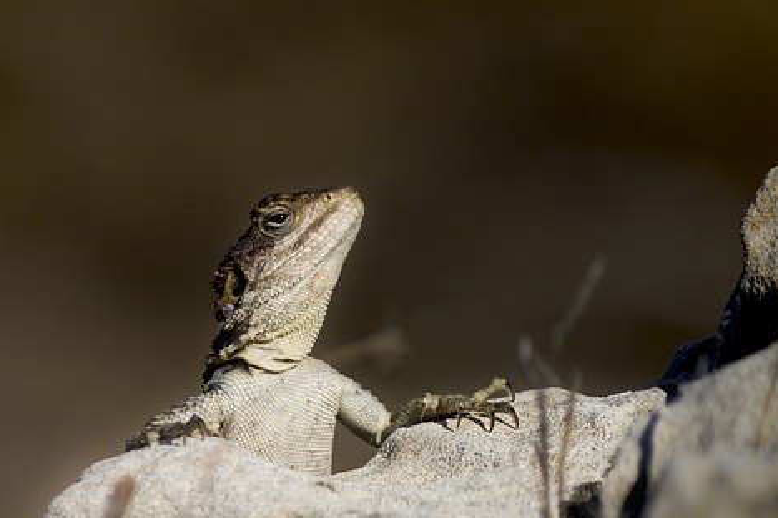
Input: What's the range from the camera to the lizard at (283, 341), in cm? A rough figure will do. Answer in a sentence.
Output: The distance from the camera to the lizard at (283, 341) is 41 centimeters.
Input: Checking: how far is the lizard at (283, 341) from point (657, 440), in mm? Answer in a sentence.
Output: The 3D distance between the lizard at (283, 341) and point (657, 440) comes to 173 millimeters.
